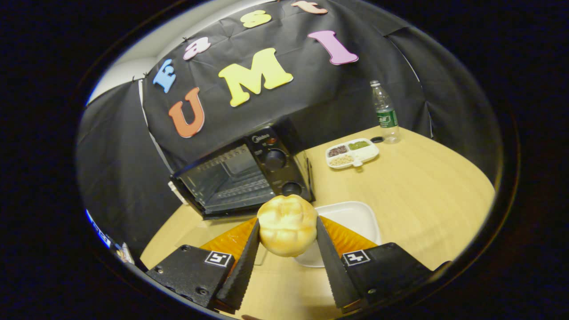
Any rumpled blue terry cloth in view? no
What is the distance between the camera and the surface at (x=214, y=173)? (in cm) No need to be exact. Say it as you would aloud. forty-six centimetres
Locate the round golden bun with one point. (x=286, y=224)
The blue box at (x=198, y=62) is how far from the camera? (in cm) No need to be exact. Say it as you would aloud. no blue box visible
Give the pixel coordinates of the black electric oven. (x=242, y=175)
